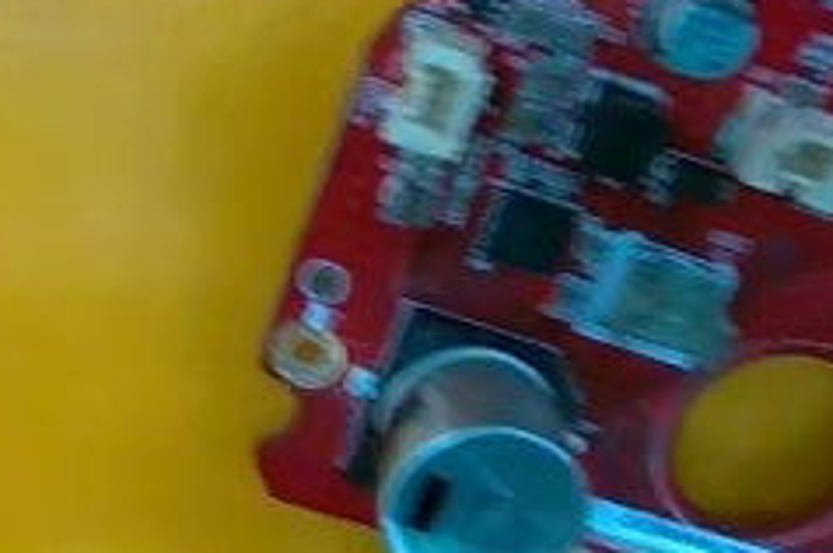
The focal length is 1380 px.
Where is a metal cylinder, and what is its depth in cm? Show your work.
Position in the image: (477, 474)
Endpoints: (379, 474), (582, 474)
Size in pixels = 582 - 379 = 203 px
True size ~ 1.6 cm
Depth = focal length * true size / size in pixels = 1380 * 1.6 / 203 = 10.9 cm
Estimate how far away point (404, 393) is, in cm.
11.5
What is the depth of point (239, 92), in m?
0.117
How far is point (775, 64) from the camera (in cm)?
10.5
